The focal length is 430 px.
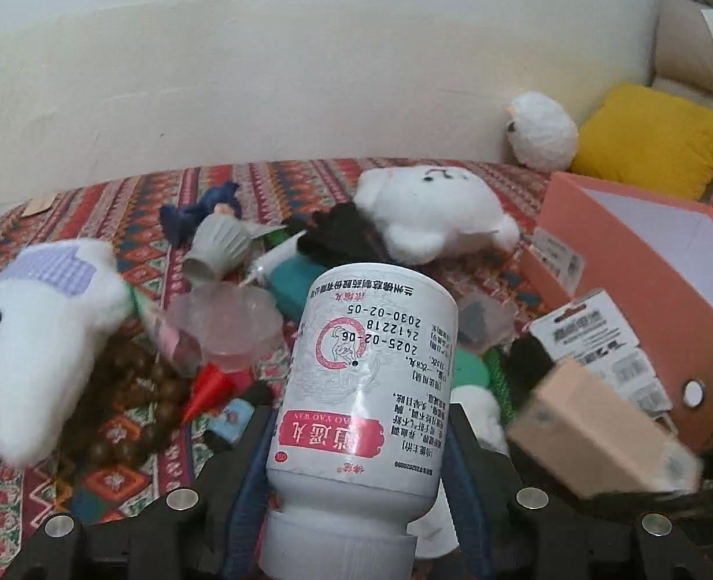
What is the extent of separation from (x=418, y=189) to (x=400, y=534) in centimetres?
38.0

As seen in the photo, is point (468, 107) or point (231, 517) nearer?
point (231, 517)

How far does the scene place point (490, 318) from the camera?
0.38m

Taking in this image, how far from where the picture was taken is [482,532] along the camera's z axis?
0.06 m

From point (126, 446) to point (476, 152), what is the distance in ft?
2.87

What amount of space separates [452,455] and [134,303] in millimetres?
271

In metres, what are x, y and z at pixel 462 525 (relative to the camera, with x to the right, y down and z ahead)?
(0.021, 0.046, 0.074)

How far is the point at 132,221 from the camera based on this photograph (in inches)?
19.53

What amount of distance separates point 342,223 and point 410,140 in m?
0.49

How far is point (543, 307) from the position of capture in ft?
1.40

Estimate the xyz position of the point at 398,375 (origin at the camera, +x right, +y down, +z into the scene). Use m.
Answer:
(0.009, 0.019, 0.093)

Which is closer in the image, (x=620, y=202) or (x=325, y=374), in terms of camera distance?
(x=325, y=374)

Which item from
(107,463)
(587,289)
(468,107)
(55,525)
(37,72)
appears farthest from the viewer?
(468,107)

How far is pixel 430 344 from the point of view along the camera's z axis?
10.0 cm

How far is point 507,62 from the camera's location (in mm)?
797

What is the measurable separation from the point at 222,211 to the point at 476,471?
17.40 inches

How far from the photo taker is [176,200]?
552 mm

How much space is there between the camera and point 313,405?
9.1cm

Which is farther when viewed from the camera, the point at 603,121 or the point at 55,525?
the point at 603,121

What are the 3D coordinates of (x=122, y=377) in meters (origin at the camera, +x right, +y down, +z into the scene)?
(-0.177, 0.065, 0.290)

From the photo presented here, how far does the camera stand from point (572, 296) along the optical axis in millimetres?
392

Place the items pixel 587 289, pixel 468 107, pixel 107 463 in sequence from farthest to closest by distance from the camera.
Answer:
pixel 468 107 → pixel 587 289 → pixel 107 463
